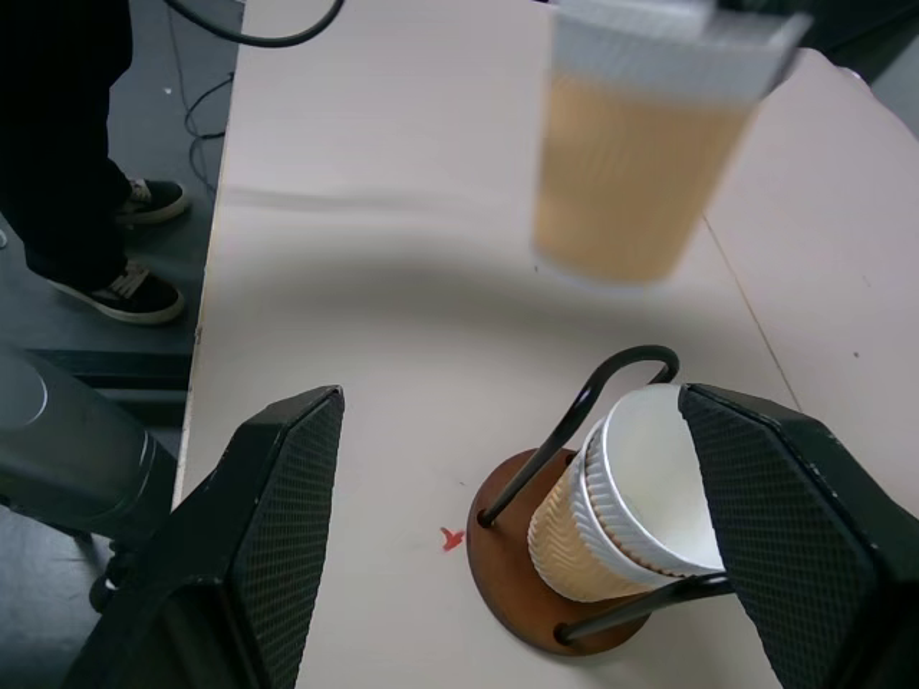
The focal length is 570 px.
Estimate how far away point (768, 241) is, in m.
0.50
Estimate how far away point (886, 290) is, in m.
0.51
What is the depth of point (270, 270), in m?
0.36
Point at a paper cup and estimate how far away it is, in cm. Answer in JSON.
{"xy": [646, 419], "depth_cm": 21.4}
